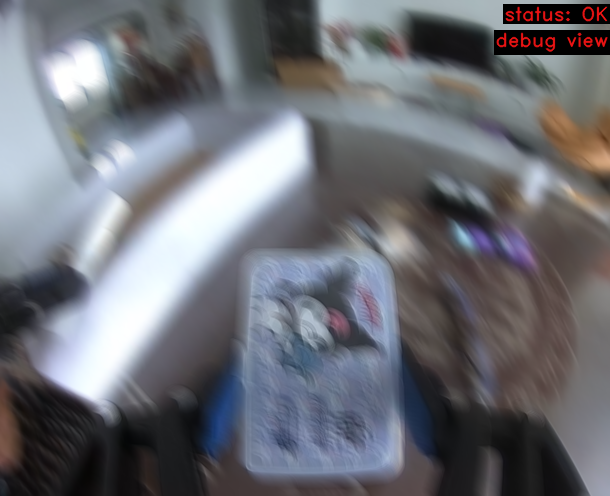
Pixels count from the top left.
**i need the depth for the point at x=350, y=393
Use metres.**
0.085 meters

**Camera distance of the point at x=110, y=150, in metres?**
2.562 meters

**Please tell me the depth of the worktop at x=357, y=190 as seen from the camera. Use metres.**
0.408 meters

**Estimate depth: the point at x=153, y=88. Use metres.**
3.490 meters

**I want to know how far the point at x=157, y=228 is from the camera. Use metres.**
0.255 meters

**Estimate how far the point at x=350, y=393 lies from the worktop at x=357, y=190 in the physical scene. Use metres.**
0.357 meters

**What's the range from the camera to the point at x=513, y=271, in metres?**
0.274 meters

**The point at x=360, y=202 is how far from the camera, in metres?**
0.385 meters

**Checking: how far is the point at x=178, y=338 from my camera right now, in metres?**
0.264 meters

